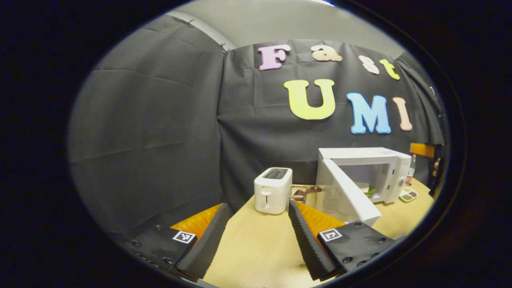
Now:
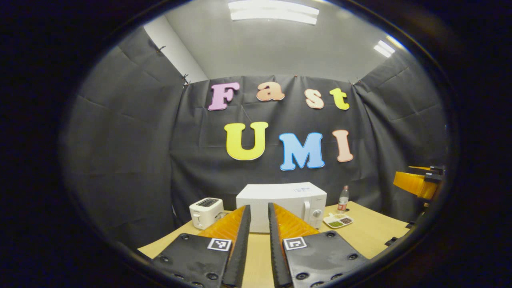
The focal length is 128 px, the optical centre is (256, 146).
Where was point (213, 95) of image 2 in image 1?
[261, 56]
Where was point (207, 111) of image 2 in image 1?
[258, 71]
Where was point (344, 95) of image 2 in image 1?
[392, 66]
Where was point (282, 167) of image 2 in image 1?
[353, 129]
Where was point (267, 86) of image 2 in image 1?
[320, 48]
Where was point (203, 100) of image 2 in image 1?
[251, 61]
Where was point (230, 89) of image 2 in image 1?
[281, 50]
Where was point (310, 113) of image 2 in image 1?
[369, 76]
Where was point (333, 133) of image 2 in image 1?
[393, 99]
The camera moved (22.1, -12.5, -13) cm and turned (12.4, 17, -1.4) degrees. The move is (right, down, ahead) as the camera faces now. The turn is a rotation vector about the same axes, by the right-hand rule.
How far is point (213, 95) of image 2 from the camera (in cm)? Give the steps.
Match in image 1: (261, 56)
Lens distortion: too large to triangulate
Depth by eye ≈ 113.6 cm
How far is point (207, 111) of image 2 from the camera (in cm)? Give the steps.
Match in image 1: (258, 71)
Lens distortion: too large to triangulate
Depth by eye ≈ 108.8 cm
